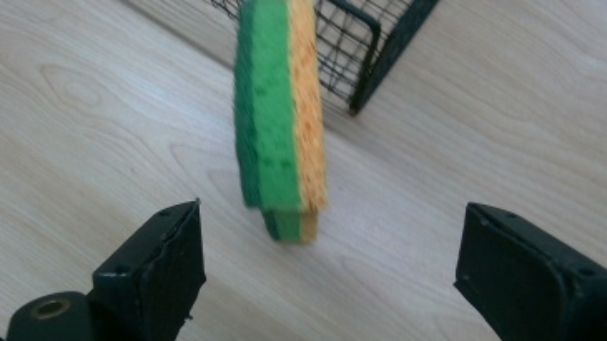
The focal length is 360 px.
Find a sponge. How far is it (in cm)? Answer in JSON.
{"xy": [278, 100], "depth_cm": 10.8}
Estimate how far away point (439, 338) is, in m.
0.191
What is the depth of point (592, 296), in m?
0.063
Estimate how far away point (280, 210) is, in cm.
11.1
